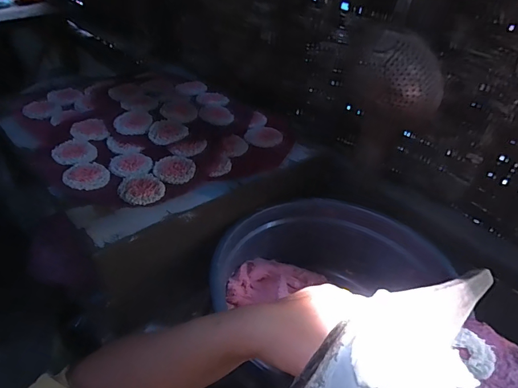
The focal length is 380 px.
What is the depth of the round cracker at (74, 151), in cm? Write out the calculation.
Endpoints: (51, 156), (96, 148)
True span ≈ 9.0 cm
Span in pixels = √((96 - 51)² + (156 - 148)²) = 46 px
Distance from the camera = focal length × true span / span in pixels = 380 × 9.0 / 46 = 74.3 cm
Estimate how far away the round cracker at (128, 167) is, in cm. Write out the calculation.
Endpoints: (108, 169), (152, 161)
True span ≈ 8.5 cm
Span in pixels = √((152 - 108)² + (169 - 161)²) = 45 px
Distance from the camera = focal length × true span / span in pixels = 380 × 8.5 / 45 = 71.8 cm
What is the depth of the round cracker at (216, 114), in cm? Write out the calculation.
Endpoints: (198, 113), (234, 118)
True span ≈ 8.1 cm
Span in pixels = √((234 - 198)² + (118 - 113)²) = 36 px
Distance from the camera = focal length × true span / span in pixels = 380 × 8.1 / 36 = 85.5 cm
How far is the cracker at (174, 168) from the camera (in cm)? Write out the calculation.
Endpoints: (152, 170), (196, 170)
True span ≈ 8.2 cm
Span in pixels = 196 - 152 = 44 px
Distance from the camera = focal length × true span / span in pixels = 380 × 8.2 / 44 = 70.8 cm
